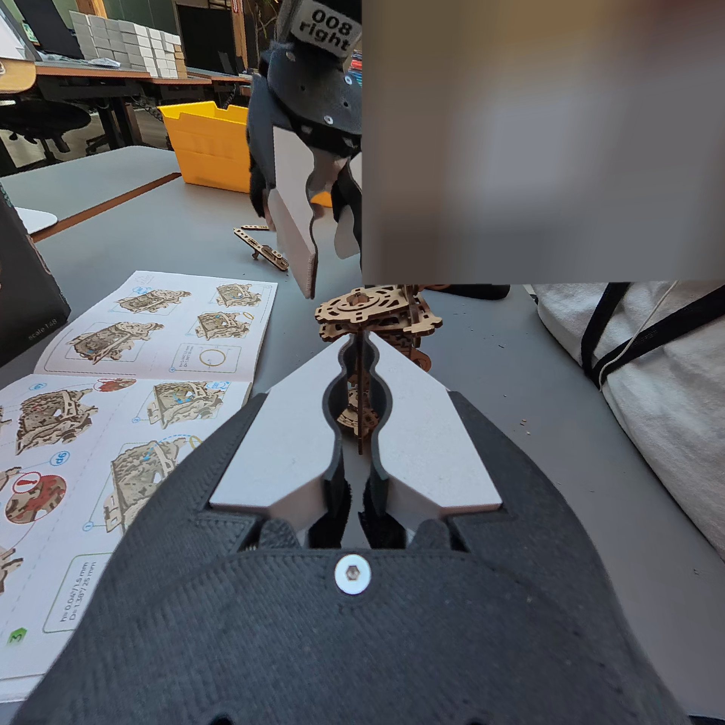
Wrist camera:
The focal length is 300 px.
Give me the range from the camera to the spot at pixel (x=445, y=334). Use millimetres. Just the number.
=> 313
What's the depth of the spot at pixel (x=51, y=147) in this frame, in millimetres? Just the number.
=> 2626
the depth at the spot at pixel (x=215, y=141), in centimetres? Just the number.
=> 49
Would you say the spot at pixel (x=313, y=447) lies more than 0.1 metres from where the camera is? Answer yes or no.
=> no
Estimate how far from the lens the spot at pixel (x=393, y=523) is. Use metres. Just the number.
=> 0.17
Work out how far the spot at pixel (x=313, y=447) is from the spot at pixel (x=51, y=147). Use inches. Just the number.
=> 163
